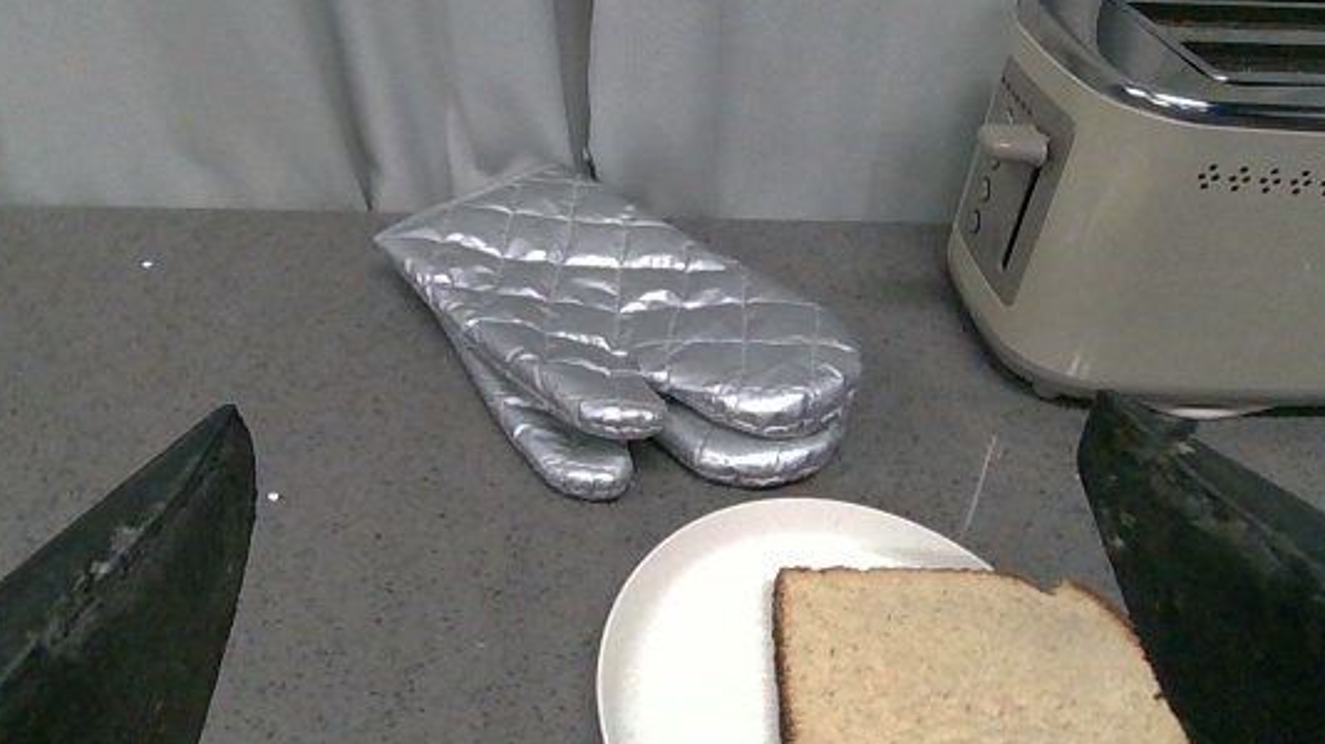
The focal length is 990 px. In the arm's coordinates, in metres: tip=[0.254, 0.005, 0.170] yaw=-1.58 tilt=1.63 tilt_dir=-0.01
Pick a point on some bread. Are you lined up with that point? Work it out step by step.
Bread: at (973, 708)
Spot straight below the gripper: below the image
Offset right in the image ≈ 0.148 m
Offset up in the image ≈ 0.165 m
Image right, in the arm's axes = (cos(yaw), sin(yaw)) = (cos(-1.58), sin(-1.58)) = (-0.009, -1.000)
Image up, in the arm's axes = (-sin(yaw), cos(yaw)) = (1.000, -0.009)
Move = offset right * image right + offset up * image up = 0.148 * (-0.009, -1.000) + 0.165 * (1.000, -0.009) = (0.164, -0.149) m
Goal = tip + move = (0.254, 0.005) + (0.164, -0.149) = (0.418, -0.144) m
Length of the move = sqrt(0.164^2 + (-0.149)^2) = 0.222 m
Lined up (within 0.02 m)? 0.222 >= 0.02, so no
